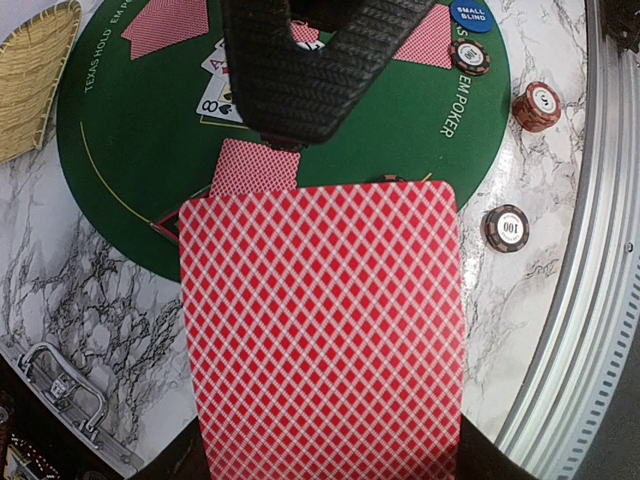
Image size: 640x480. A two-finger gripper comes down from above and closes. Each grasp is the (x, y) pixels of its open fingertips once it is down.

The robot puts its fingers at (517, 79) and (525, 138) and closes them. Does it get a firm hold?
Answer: Yes

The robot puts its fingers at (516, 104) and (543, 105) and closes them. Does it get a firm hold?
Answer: No

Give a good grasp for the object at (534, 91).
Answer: [[511, 85], [552, 138]]

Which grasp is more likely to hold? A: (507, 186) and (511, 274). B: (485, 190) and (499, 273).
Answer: A

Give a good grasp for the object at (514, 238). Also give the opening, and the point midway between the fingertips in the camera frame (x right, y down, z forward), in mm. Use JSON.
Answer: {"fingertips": [[496, 193], [513, 264]], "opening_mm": 61, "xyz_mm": [150, -15, 255]}

